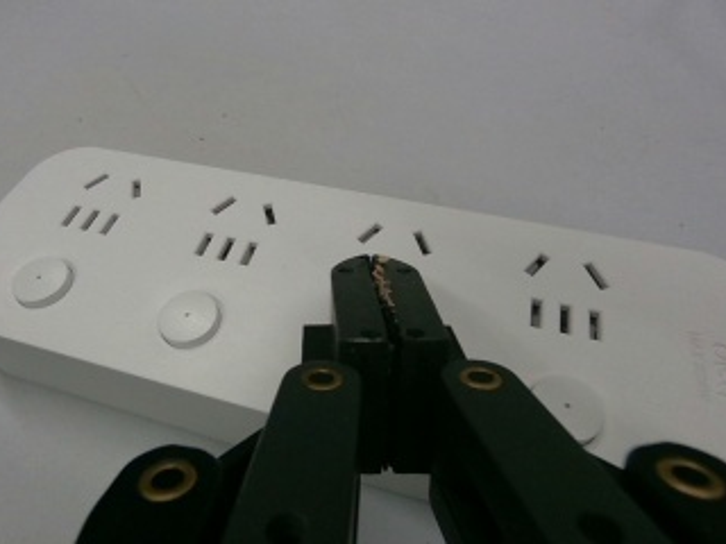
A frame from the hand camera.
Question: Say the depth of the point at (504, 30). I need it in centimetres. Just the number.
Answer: 24.6

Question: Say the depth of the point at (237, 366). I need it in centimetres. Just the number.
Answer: 10.7

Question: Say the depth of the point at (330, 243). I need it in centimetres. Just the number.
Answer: 12.7

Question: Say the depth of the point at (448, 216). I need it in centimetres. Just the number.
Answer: 13.3

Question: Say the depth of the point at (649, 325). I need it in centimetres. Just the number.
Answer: 11.4

